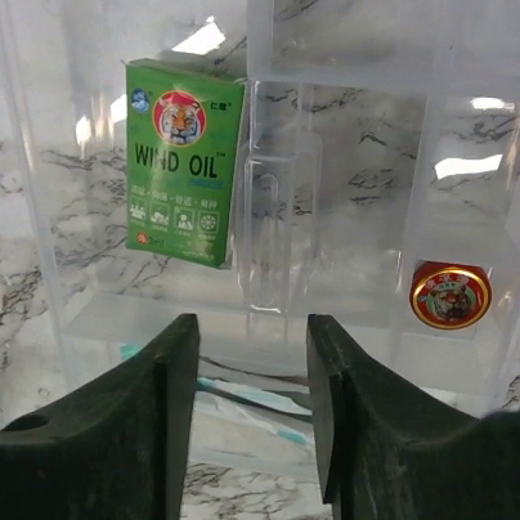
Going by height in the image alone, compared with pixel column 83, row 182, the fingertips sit lower.
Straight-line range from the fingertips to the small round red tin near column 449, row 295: 6.5 centimeters.
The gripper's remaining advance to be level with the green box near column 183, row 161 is 3.2 centimeters.
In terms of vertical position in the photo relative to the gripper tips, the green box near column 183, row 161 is further up.
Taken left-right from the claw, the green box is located 1.9 centimeters to the left.
